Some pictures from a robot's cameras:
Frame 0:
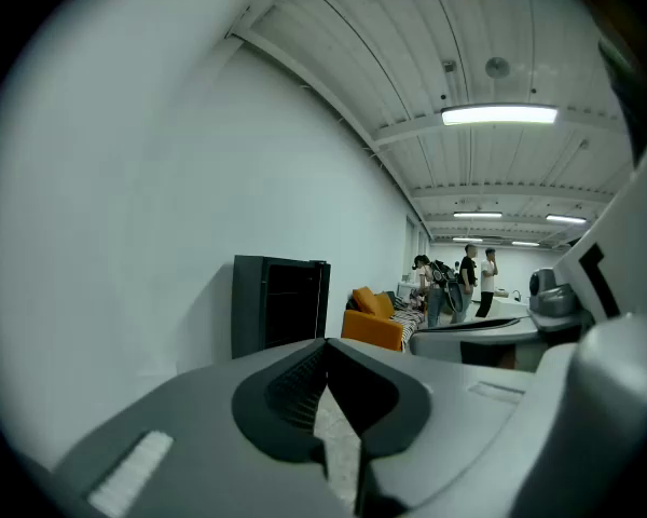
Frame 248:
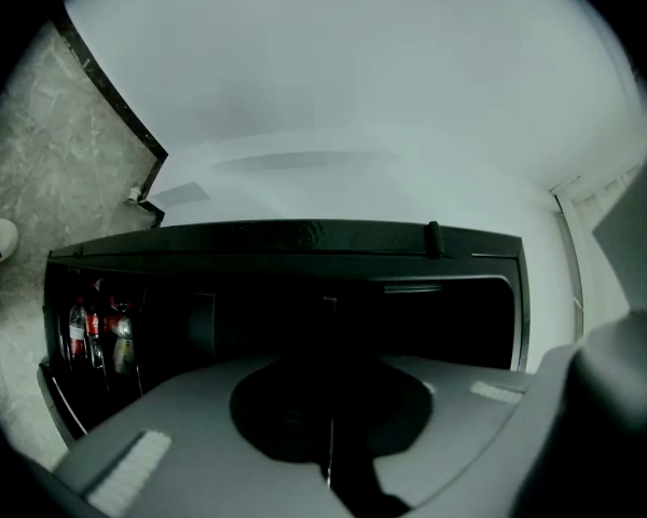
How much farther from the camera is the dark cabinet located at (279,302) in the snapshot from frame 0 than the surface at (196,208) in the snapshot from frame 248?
1.6ft

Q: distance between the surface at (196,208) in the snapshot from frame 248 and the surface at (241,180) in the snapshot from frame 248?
0.7ft

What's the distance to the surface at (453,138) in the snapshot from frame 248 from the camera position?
1.7ft

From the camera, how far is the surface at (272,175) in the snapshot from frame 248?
1.9ft

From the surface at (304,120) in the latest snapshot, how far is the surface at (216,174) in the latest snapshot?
1.4ft

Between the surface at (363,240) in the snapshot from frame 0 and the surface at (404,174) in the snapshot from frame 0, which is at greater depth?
the surface at (404,174) in the snapshot from frame 0

